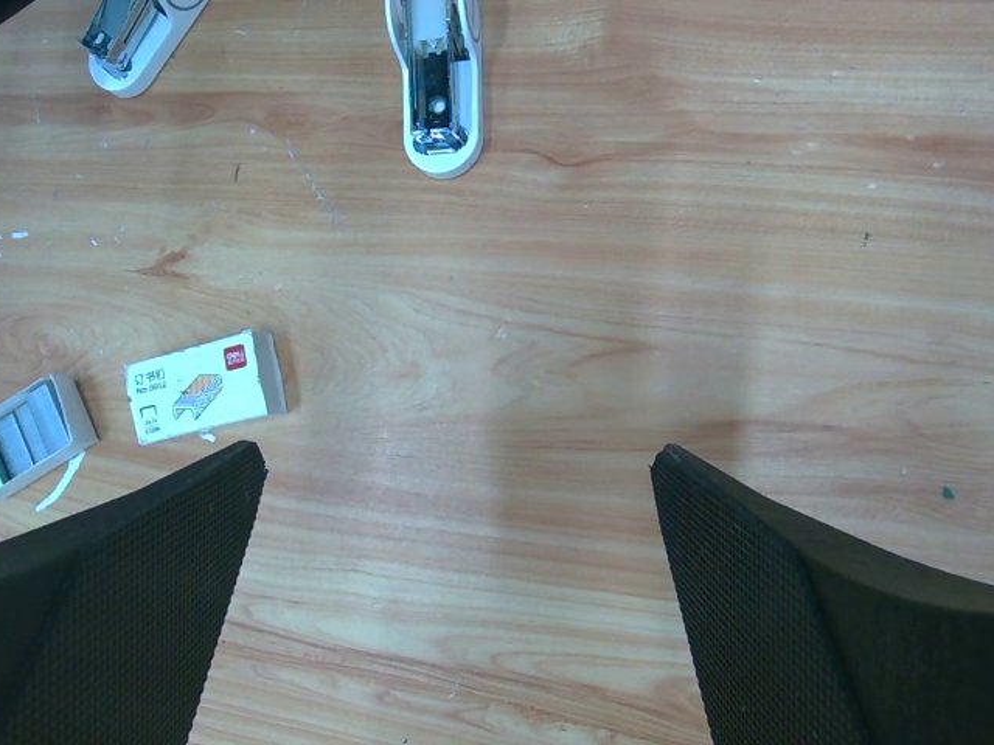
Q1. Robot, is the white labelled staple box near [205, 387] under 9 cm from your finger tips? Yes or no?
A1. No

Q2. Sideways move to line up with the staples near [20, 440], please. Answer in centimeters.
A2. Left 17.6 cm

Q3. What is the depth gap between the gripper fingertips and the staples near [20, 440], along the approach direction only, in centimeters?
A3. 6.6 cm

